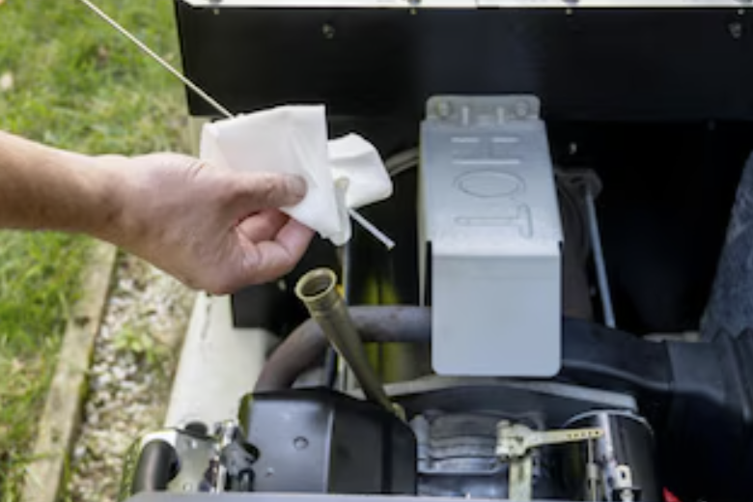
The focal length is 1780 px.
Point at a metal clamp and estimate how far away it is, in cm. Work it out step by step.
Location: (524, 449)
Endpoints: (508, 466), (602, 430)
Size in the image = √((602 - 508)² + (466 - 430)²) = 101 px
Actual size ≈ 7.2 cm
Distance = focal length · actual size / size in the image = 1780 · 7.2 / 101 = 126.9 cm
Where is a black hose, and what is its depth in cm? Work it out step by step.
Location: (317, 343)
Endpoints: (259, 373), (429, 310)
Size in the image = √((429 - 259)² + (373 - 310)²) = 181 px
Actual size ≈ 14.3 cm
Distance = focal length · actual size / size in the image = 1780 · 14.3 / 181 = 140.6 cm
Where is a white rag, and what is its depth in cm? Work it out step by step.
Location: (307, 160)
Endpoints: (208, 123), (382, 199)
Size in the image = √((382 - 208)² + (199 - 123)²) = 190 px
Actual size ≈ 13.4 cm
Distance = focal length · actual size / size in the image = 1780 · 13.4 / 190 = 125.5 cm
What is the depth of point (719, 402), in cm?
134.3
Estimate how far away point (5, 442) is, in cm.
181.7
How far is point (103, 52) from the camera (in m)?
2.335
